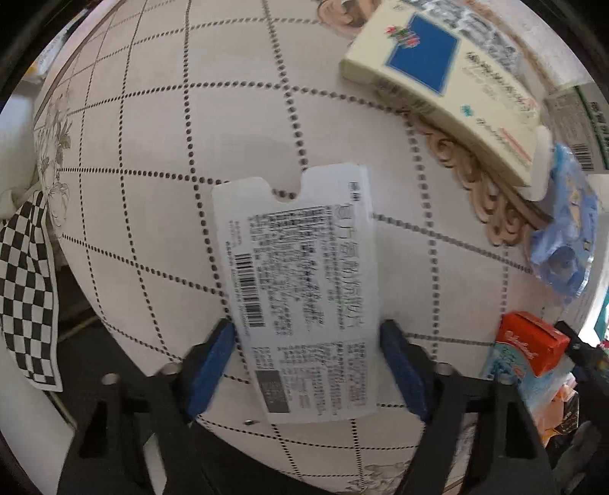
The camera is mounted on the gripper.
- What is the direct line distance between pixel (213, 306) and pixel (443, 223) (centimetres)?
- They're about 15.7 cm apart.
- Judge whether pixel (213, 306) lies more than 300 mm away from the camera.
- No.
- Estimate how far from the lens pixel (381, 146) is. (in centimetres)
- Roughly 11.9 cm from the viewpoint.
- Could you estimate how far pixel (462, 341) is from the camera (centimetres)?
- It's 13.9 cm away.
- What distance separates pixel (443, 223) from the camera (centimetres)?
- I'd say 12.5 cm.
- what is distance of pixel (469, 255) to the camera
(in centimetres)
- Approximately 12.7 cm.
